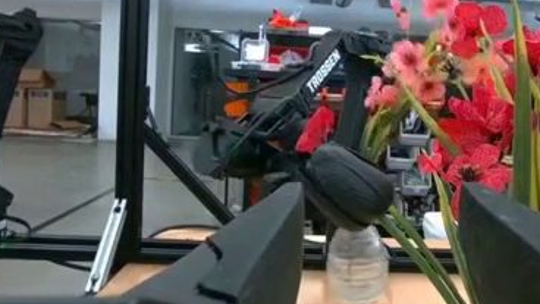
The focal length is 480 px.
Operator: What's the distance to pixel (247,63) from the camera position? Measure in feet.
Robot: 8.8 feet
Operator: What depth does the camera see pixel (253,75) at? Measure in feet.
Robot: 8.7 feet
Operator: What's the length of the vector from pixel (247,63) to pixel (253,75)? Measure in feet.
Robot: 0.3 feet
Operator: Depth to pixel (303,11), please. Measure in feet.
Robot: 17.0 feet
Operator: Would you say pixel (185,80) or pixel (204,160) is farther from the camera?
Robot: Pixel (185,80)
